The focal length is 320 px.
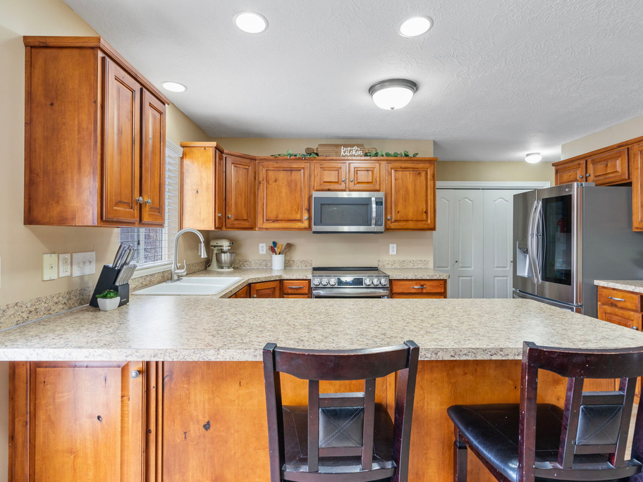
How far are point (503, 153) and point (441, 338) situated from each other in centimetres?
413

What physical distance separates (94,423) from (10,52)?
4.62 ft

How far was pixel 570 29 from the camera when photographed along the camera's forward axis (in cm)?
175

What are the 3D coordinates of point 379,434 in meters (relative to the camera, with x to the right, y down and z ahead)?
(0.17, 0.56, 0.94)

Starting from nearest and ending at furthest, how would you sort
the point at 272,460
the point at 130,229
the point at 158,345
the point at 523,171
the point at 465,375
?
the point at 272,460
the point at 158,345
the point at 465,375
the point at 130,229
the point at 523,171

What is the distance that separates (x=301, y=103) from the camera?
8.95 feet

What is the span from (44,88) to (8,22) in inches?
9.9

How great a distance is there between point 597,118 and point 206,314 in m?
3.81

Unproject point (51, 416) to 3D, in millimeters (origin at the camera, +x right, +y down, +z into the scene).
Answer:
(-922, 599, 1101)

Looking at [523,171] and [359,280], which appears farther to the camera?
[523,171]

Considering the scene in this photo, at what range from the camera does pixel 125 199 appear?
145 centimetres

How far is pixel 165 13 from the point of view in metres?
1.62

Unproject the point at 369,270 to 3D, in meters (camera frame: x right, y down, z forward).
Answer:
(0.52, 0.33, 3.57)

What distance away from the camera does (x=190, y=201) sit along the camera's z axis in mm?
2987

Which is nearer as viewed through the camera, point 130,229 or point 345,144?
point 130,229

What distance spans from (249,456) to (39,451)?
72 centimetres

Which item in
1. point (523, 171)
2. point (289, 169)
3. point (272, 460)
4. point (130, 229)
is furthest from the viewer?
point (523, 171)

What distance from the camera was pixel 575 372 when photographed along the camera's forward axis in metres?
0.71

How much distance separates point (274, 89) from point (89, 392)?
7.24 feet

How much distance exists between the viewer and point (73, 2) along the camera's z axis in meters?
1.55

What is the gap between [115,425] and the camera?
3.57 feet

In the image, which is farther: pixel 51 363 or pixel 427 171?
pixel 427 171

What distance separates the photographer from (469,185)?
478 centimetres
